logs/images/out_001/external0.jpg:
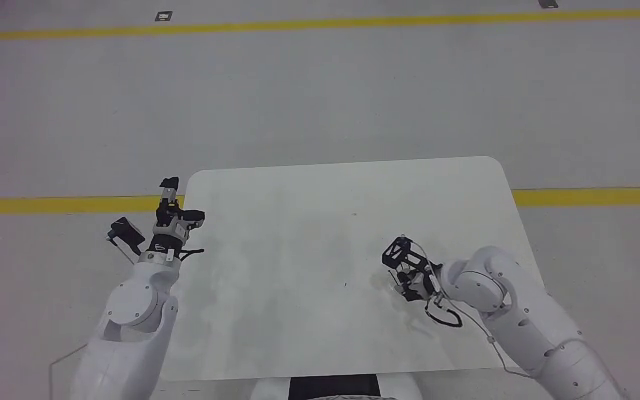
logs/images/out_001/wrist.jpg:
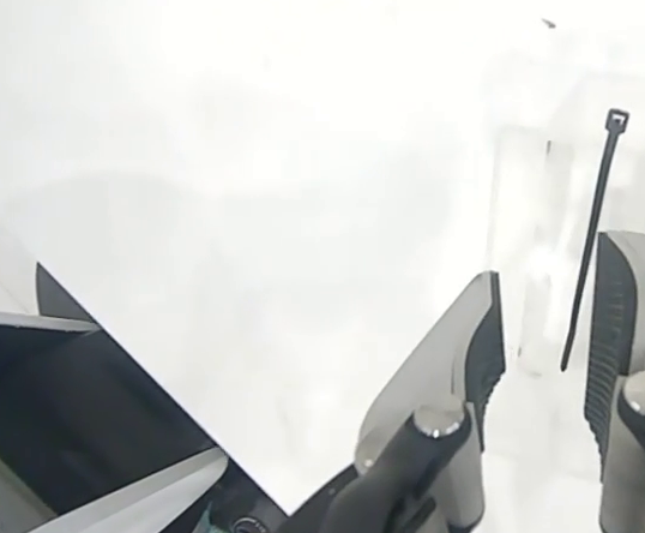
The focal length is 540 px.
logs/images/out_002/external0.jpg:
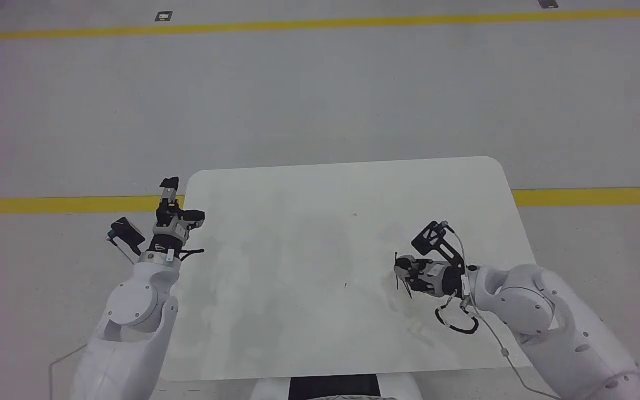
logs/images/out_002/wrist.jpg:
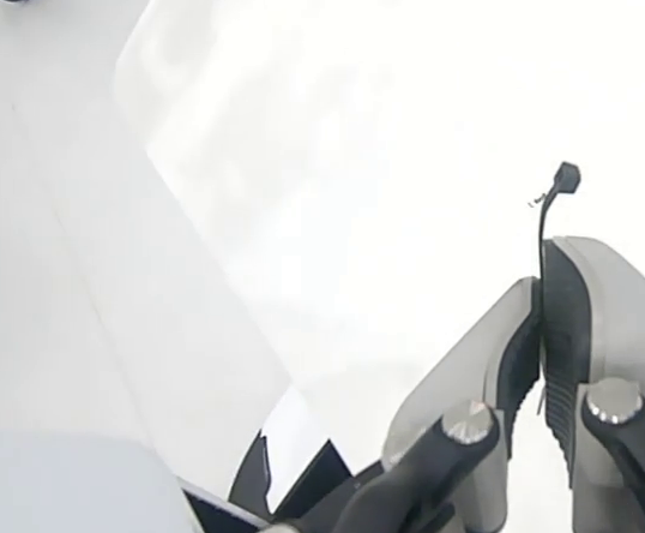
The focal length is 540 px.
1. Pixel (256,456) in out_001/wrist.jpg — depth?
about 26.7 centimetres
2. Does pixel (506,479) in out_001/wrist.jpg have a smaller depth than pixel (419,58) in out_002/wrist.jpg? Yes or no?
yes
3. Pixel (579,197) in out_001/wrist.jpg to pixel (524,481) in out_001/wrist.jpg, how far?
about 11.2 centimetres
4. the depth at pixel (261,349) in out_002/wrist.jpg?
about 158.1 centimetres
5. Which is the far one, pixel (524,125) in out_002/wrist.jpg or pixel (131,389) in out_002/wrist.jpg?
pixel (131,389) in out_002/wrist.jpg
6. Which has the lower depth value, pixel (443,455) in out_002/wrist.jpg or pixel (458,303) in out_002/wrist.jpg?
pixel (443,455) in out_002/wrist.jpg
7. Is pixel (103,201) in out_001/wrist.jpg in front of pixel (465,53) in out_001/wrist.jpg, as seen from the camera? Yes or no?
no
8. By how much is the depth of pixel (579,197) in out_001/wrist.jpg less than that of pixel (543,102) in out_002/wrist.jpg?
13.6 centimetres
